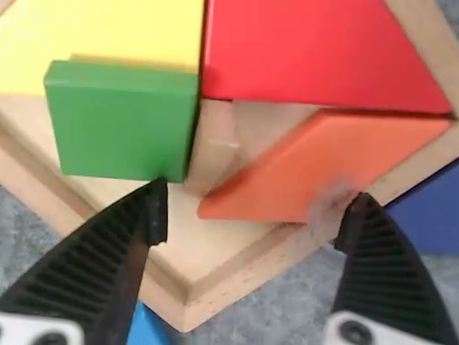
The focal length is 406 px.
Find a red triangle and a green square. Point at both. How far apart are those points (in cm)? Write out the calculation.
Red triangle: pixel (303, 20), depth ≈ 10.1 cm
Green square: pixel (122, 119), depth ≈ 10.3 cm
Gap in the image plane ≈ 5.1 cm
Depth gap = 10.3 - 10.1 = 0.2 cm
Straight-line distance = √(gap in the image plane² + depth gap²) = √(5.1² + 0.2²) = 5.1 cm
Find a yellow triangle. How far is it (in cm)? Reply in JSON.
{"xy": [114, 11], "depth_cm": 10.1}
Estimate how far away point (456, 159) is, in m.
0.123
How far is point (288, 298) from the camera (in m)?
0.148
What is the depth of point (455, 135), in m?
0.115
